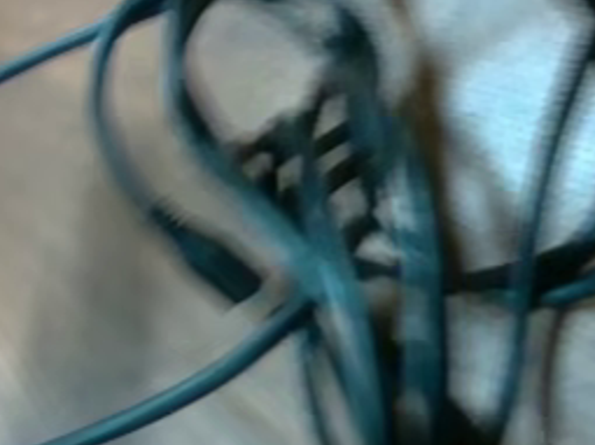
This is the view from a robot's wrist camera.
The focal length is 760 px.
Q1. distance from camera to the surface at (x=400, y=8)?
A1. Close to 249 mm.

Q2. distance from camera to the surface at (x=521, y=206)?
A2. Close to 196 mm.

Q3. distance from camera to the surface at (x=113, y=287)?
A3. Close to 343 mm.

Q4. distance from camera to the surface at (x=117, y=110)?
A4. Close to 381 mm.

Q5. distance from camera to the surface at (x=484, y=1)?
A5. Close to 223 mm.

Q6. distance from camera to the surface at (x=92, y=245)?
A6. Close to 368 mm.

